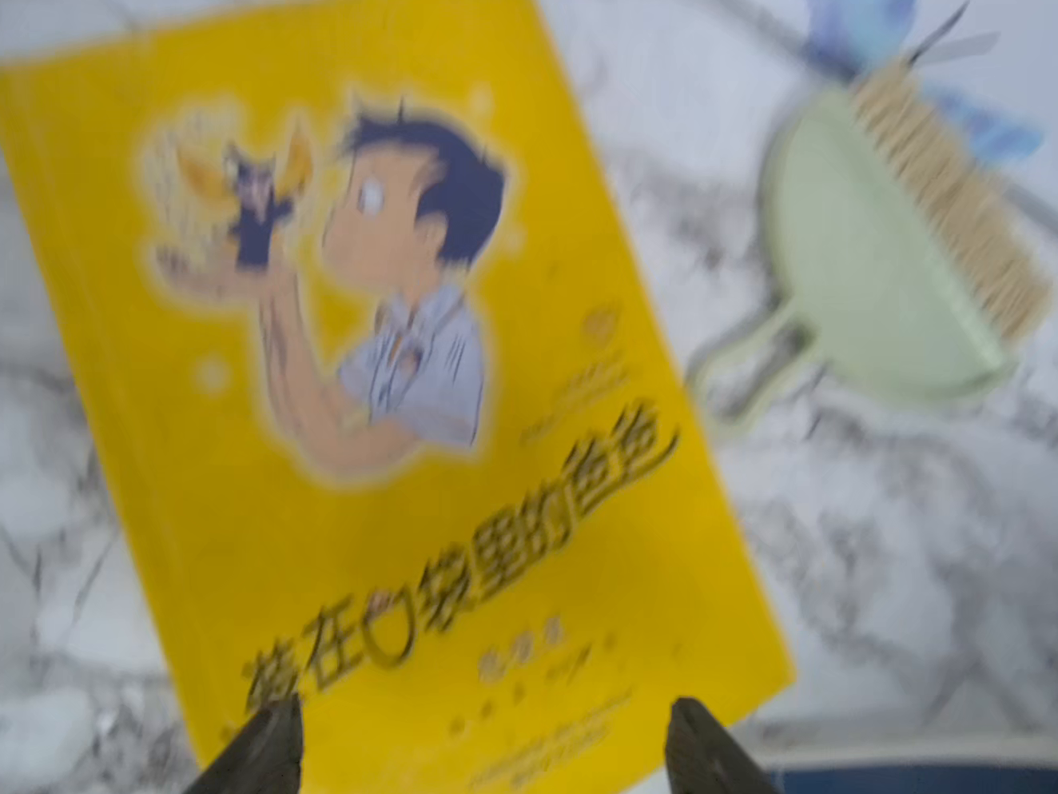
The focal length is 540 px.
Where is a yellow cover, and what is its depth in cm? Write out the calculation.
Position in the image: (429, 524)
Edge pixels: (119, 510), (659, 335)
Size in pixels = sqrt((659 - 119)^2 + (510 - 335)^2) = 568 px
Real size: about 15.1 cm
Depth = focal length * real size / size in pixels = 540 * 15.1 / 568 = 14.4 cm
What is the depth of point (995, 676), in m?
0.19
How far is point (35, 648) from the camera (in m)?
0.12
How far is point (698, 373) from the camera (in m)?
0.17
